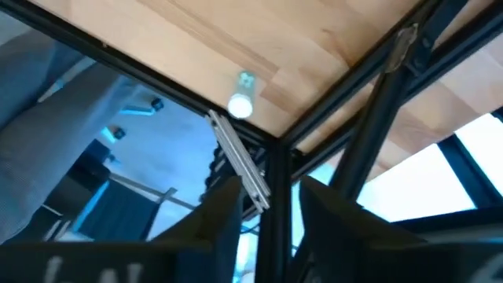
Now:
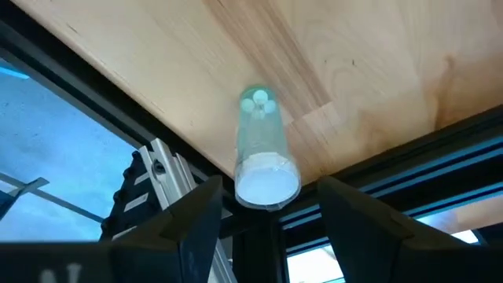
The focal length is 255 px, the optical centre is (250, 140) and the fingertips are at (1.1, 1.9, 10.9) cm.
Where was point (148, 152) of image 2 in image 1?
[209, 118]
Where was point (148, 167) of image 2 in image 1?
[210, 124]
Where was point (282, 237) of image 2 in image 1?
[289, 161]
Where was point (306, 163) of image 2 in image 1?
[288, 106]
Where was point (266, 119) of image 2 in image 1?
[251, 86]
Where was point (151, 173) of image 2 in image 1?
[211, 126]
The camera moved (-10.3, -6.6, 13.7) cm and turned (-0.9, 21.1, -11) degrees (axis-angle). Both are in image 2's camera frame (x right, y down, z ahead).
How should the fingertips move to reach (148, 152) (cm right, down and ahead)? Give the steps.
Same point in image 1: (209, 118)
Lens distortion: small
Without the rotation = (209, 118) rotated by (0.9, -21.1, 11) degrees = (108, 92)
Shift in y = 92 - 152 = -60 px
Pixels from centre = 92 - 140 = -48 px
Depth = (focal length * move down - pixels from centre * move ahead) / shift = (255 * (-6.6) - (-48) * 13.7) / (-60) = (-1683 - (-657.6)) / (-60) = -1025.4 / (-60) = 17.1 cm
Right of the camera = (x - centre x) * depth / focal length = (148 - 250) * 17.1 / 255 = -6.8 cm
Down from the camera = (y - centre y) * depth / focal length = (152 - 140) * 17.1 / 255 = 0.8 cm
Offset = (right, down, depth) - fingertips = (-6.8, 0.8, 17.1) - (1.1, 1.9, 10.9) = (-7.9, -1.1, 6.2) cm
Between the fingers? no
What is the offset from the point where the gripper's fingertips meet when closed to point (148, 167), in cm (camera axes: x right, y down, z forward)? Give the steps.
Same point in image 1: (210, 124)
Lens distortion: small
Without the rotation = (210, 124) rotated by (0.9, -21.1, 11) degrees = (108, 99)
Shift in y = 99 - 167 = -68 px
Pixels from centre = 99 - 140 = -41 px
Depth = (focal length * move down - pixels from centre * move ahead) / shift = (255 * (-6.6) - (-41) * 13.7) / (-68) = (-1683 - (-561.7)) / (-68) = -1121.3 / (-68) = 16.5 cm
Right of the camera = (x - centre x) * depth / focal length = (148 - 250) * 16.5 / 255 = -6.6 cm
Down from the camera = (y - centre y) * depth / focal length = (167 - 140) * 16.5 / 255 = 1.7 cm
Offset = (right, down, depth) - fingertips = (-6.6, 1.7, 16.5) - (1.1, 1.9, 10.9) = (-7.7, -0.2, 5.6) cm
Between the fingers? no
